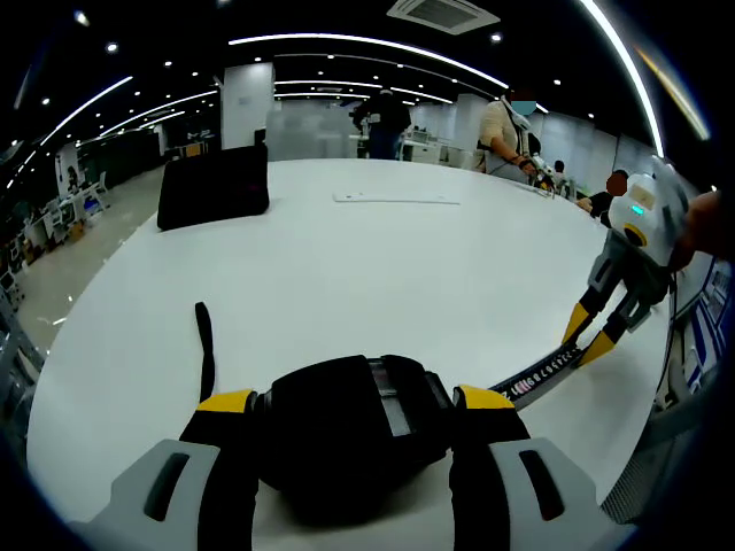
- the point at column 363, row 184–the black tape measure case at column 343, row 431 distance: 0.629 meters
- range to the black tape measure case at column 343, row 431: 0.063 meters
- more distant: the point at column 470, row 132 or the point at column 322, row 215: the point at column 470, row 132
- closest between the point at column 395, row 169 and the point at column 265, row 102: the point at column 395, row 169
- the point at column 255, row 351 distance to camera: 0.177 meters
